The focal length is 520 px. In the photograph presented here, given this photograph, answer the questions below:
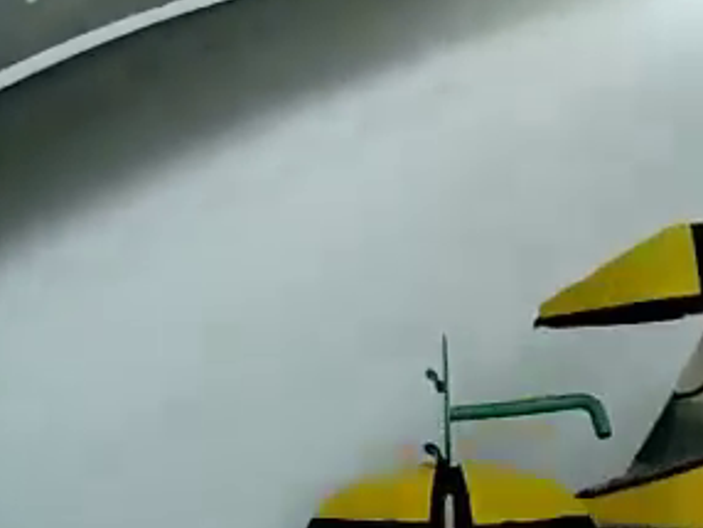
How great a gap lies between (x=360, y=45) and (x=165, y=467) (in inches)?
9.94

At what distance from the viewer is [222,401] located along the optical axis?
21.1 cm

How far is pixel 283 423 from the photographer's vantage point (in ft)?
0.710

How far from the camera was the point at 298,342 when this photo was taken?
230 mm

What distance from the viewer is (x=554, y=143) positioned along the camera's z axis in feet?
1.062

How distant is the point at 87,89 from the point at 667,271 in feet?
0.864

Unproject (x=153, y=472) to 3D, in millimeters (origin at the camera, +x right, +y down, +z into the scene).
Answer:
(-84, 86, 192)

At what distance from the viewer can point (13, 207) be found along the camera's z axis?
0.670ft

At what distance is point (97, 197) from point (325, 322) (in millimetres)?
121

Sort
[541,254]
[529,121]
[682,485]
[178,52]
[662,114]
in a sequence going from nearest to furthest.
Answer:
[682,485] < [178,52] < [541,254] < [529,121] < [662,114]

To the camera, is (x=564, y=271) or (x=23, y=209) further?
(x=564, y=271)

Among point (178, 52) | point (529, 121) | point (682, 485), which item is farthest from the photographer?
point (529, 121)

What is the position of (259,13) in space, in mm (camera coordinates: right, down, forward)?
(-59, -146, 281)

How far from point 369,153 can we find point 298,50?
0.250ft

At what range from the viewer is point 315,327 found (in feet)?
0.770

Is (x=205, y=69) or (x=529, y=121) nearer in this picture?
(x=205, y=69)

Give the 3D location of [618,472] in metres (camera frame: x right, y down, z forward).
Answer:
(0.148, 0.126, 0.256)

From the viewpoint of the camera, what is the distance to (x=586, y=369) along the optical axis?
0.272m

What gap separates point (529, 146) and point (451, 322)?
0.137 metres

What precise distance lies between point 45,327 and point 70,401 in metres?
0.032

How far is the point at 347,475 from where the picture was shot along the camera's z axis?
0.216m

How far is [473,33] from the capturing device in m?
0.335

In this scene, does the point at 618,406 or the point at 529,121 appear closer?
the point at 618,406
